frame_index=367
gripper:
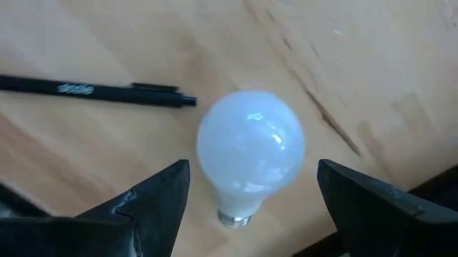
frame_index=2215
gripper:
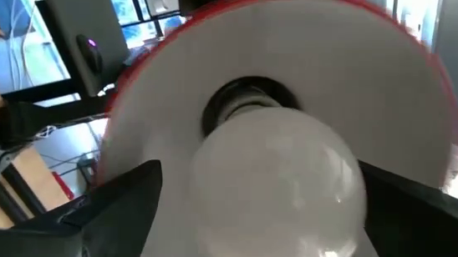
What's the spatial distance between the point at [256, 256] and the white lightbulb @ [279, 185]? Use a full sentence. The 3D distance between the point at [256, 256] and the white lightbulb @ [279, 185] comes to 0.019 m.
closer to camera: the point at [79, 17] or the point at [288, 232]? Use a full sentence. Comparing how far the point at [79, 17] and the point at [288, 232] are from the camera, the nearer is the point at [288, 232].
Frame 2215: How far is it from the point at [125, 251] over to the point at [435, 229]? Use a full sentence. The vector from the point at [125, 251] to the point at [435, 229] has a length of 0.082 m.
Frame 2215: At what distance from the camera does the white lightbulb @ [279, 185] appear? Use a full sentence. The white lightbulb @ [279, 185] lies at roughly 0.071 m from the camera.
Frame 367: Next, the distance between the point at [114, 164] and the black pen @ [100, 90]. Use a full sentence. The direct distance between the point at [114, 164] and the black pen @ [100, 90] works out to 0.059 m.
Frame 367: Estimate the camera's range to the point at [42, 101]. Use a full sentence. The point at [42, 101] sits 0.152 m from the camera.
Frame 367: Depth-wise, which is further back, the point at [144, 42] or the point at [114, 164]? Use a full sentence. Of the point at [144, 42] and the point at [114, 164], the more remote from the camera is the point at [114, 164].
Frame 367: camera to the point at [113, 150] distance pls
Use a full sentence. The distance between the camera and the point at [113, 150] comes out to 0.167 m.
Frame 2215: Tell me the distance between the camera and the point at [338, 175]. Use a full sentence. Measured from the camera, the point at [338, 175] is 0.072 m away.
